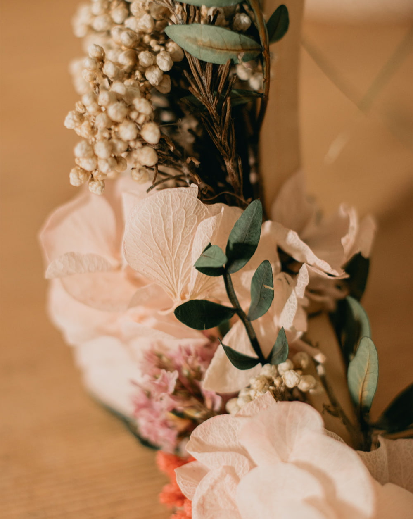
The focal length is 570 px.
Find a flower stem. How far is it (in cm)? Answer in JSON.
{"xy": [243, 317], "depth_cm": 14.0}
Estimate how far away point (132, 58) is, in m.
0.13
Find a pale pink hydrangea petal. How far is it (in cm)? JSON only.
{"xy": [165, 238], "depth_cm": 13.4}
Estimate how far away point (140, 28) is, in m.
0.14
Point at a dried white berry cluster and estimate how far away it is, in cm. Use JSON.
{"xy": [277, 382], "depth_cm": 13.9}
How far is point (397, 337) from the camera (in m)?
0.20
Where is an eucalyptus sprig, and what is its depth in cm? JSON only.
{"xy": [258, 290], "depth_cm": 13.4}
